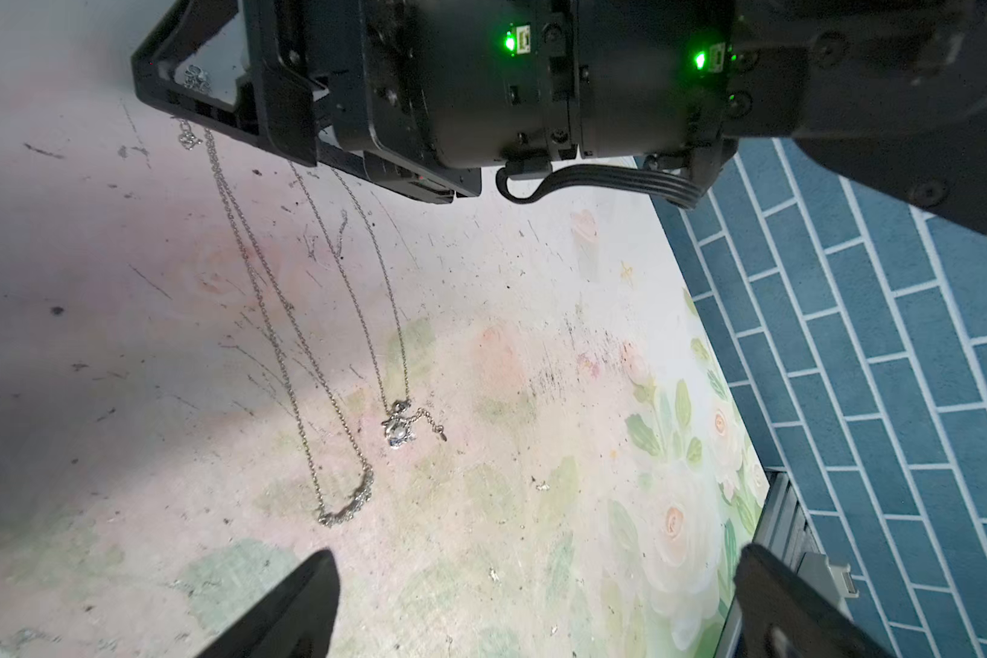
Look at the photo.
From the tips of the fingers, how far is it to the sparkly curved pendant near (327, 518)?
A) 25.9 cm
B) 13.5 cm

B)

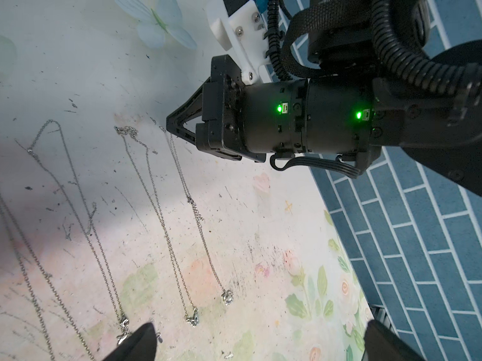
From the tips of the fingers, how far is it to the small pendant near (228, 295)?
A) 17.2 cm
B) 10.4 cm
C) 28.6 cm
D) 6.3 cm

A)

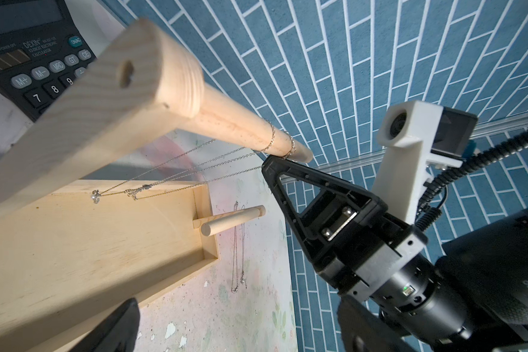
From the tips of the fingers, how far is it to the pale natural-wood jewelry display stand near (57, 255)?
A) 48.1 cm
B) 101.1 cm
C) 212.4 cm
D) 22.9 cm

D)

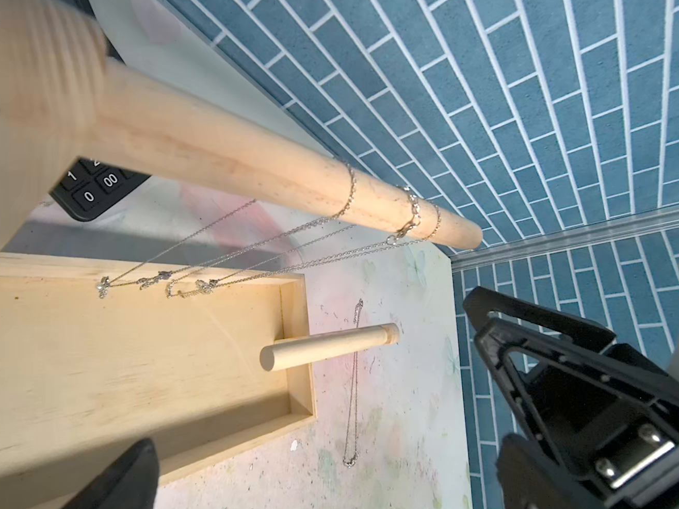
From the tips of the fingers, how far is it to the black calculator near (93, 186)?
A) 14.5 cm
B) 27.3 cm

B)

